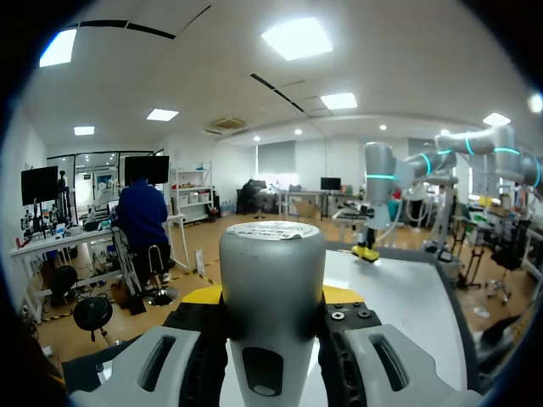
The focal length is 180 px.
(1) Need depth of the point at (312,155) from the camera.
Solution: Close to 509.2 cm.
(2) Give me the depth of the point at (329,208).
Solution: Looks like 500.3 cm.
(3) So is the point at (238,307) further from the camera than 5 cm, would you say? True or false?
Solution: true
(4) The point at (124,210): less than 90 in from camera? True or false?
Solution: true
